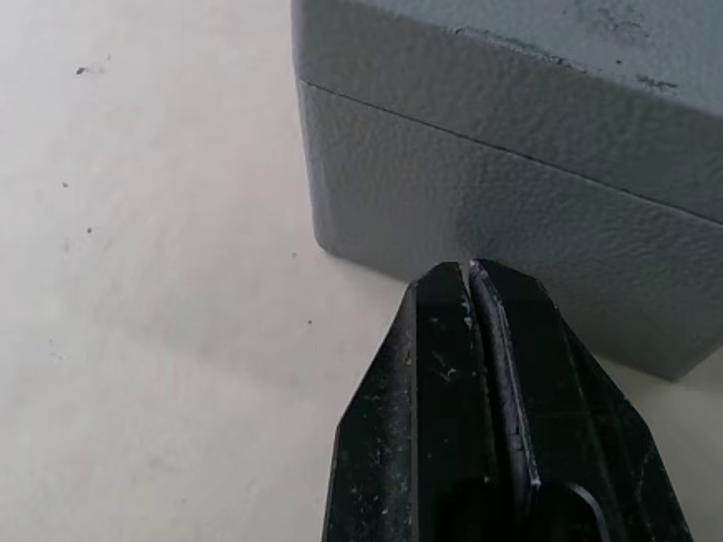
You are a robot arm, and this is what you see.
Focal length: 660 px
Operator: Find which of the spot at x=690, y=347 and the spot at x=208, y=0 lies farther from the camera.
Robot: the spot at x=208, y=0
Operator: I'd like the distance from the camera to the spot at x=42, y=125.
Robot: around 5.1 inches
Operator: How far away from the viewer does the spot at x=566, y=333 sit?
Robot: around 3.0 inches
Operator: Say which is nearer to the lens: the spot at x=553, y=456 or the spot at x=325, y=219.
Robot: the spot at x=553, y=456
Operator: Tell me the distance from the viewpoint to the spot at x=118, y=380.
Robot: around 4.2 inches
Operator: How much is the distance from the spot at x=690, y=347 to the spot at x=208, y=0?
Robot: around 4.9 inches
Operator: Between the spot at x=42, y=125 and the spot at x=325, y=219, how far is it?
Robot: around 2.6 inches
